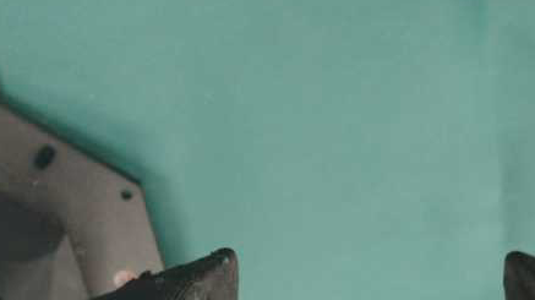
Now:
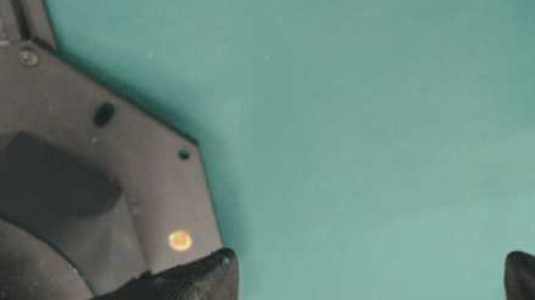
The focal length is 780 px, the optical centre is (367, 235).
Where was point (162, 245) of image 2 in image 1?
[106, 284]
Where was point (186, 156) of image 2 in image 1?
[129, 195]
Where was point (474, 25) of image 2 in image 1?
[410, 61]
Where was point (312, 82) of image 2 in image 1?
[253, 120]
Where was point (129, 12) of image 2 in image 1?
[68, 56]
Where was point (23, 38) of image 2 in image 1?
out of view
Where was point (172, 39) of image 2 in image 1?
[111, 81]
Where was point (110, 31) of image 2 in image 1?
[50, 74]
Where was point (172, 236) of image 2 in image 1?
[116, 275]
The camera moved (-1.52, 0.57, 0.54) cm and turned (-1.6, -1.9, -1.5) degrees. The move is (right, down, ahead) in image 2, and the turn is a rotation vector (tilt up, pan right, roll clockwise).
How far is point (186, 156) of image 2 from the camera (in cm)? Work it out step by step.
In image 1: (129, 195)
Lens distortion: small
With the camera's turn undone = (129, 195) rotated by (1.6, 1.9, 1.5) degrees = (158, 168)
Parallax in x = 158 - 186 = -28 px
Pixels from centre = 158 - 367 = -209 px
Depth = (focal length * move right - pixels from centre * move ahead) / parallax = (780 * (-1.52) - (-209) * 0.54) / (-28) = (-1185.6 - (-112.86)) / (-28) = -1072.74 / (-28) = 38.3 cm
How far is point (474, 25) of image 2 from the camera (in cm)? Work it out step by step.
In image 1: (410, 61)
Lens distortion: small
With the camera's turn undone = (410, 61) rotated by (1.6, 1.9, 1.5) degrees = (441, 39)
Parallax in x = 441 - 474 = -33 px
Pixels from centre = 441 - 367 = 74 px
Depth = (focal length * move right - pixels from centre * move ahead) / parallax = (780 * (-1.52) - 74 * 0.54) / (-33) = (-1185.6 - 39.96) / (-33) = -1225.56 / (-33) = 37.1 cm
